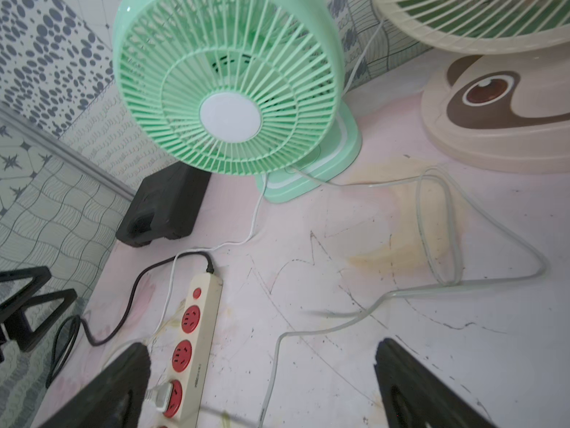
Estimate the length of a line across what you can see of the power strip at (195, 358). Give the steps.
Actual span ≈ 5.3 cm
Opposite edges: (173, 352), (208, 362)
Span in the image = √((208 − 173)² + (362 − 352)²) = 36 px
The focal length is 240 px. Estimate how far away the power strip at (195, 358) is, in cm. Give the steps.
Depth = focal length × actual span ÷ span in the image = 240 × 5.3 ÷ 36 = 35.3 cm
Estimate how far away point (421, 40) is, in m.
0.221
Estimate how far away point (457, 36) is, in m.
0.210
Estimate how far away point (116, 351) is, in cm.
49.5
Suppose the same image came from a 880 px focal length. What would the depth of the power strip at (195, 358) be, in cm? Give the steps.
Depth = focal length × actual span ÷ span in the image = 880 × 5.3 ÷ 36 = 129.6 cm
